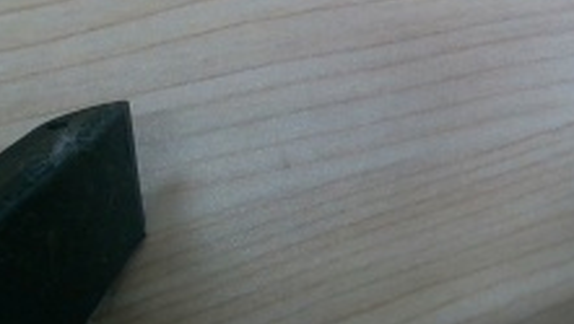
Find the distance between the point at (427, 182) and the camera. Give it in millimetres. About 100 mm from the camera.
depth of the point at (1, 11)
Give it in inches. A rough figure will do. Around 5 in.
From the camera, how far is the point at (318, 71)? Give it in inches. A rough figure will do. Depth: 4 in.
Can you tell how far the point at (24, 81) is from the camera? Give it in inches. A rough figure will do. Approximately 5 in.
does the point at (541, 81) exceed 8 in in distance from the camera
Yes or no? No.
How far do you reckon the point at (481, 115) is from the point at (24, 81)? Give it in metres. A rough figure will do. approx 0.09 m
